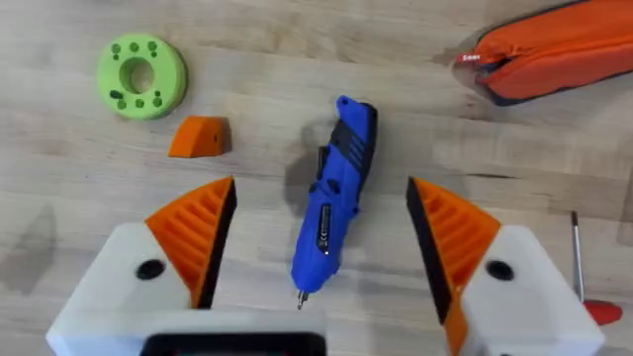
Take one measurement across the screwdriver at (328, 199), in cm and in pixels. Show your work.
Real size ≈ 5.2 cm
Opposite edges: (309, 194), (358, 208)
Size in the image = √((358 − 309)² + (208 − 194)²) = 51 px
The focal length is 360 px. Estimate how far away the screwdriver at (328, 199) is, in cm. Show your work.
Depth = focal length × real size ÷ size in the image = 360 × 5.2 ÷ 51 = 36.7 cm
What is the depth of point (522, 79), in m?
0.32
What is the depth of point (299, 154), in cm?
39.4
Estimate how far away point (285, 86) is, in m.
0.39
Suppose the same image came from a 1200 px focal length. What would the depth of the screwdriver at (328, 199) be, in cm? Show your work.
Depth = focal length × real size ÷ size in the image = 1200 × 5.2 ÷ 51 = 122.4 cm
